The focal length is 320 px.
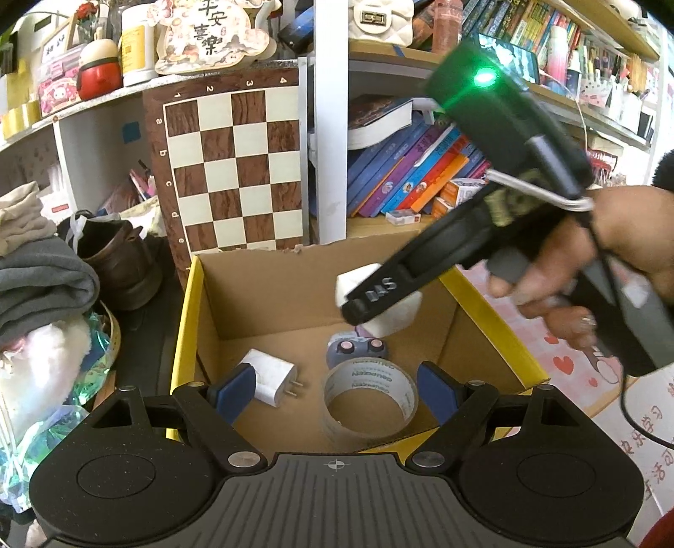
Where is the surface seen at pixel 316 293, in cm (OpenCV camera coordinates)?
(-2.3, 0.2, 34.0)

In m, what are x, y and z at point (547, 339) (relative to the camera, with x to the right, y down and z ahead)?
(0.287, 0.066, 0.358)

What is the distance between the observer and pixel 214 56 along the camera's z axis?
263 mm

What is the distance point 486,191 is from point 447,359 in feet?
0.744

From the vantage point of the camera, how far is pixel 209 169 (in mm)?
262

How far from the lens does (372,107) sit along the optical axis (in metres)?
0.440

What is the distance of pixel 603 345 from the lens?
4.39 inches

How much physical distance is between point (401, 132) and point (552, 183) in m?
0.443

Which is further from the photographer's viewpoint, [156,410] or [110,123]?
[110,123]

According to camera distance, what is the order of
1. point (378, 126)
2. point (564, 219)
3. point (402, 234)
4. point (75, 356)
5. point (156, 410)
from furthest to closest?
point (378, 126) > point (402, 234) > point (75, 356) > point (564, 219) > point (156, 410)

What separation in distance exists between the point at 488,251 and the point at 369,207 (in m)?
0.415

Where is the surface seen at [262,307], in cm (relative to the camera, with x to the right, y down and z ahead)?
(-8.1, 1.6, 33.2)

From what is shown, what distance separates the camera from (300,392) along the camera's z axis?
11.71 inches

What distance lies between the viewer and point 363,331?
1.034ft

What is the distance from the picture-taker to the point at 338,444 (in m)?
0.241

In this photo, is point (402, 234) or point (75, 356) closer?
point (75, 356)

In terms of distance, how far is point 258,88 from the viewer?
229mm

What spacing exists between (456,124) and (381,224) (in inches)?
16.48

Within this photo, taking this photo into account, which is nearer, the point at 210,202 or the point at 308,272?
the point at 210,202

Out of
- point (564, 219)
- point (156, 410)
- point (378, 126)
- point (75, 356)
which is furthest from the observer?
point (378, 126)

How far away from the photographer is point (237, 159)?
0.865ft

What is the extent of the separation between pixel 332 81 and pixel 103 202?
1.530 ft

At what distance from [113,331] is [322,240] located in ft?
0.986
